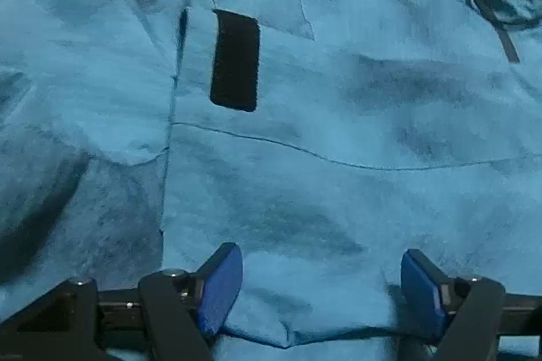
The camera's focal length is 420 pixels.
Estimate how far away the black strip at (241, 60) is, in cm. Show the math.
True size ~ 2.6 cm
Opposite edges: (213, 59), (259, 62)
Size in the image = sqrt((259 - 213)**2 + (62 - 59)**2) = 46 px
Distance = focal length * true size / size in the image = 420 * 2.6 / 46 = 23.7 cm
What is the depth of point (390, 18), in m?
0.34
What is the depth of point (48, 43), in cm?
19.0
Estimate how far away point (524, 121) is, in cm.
30.0
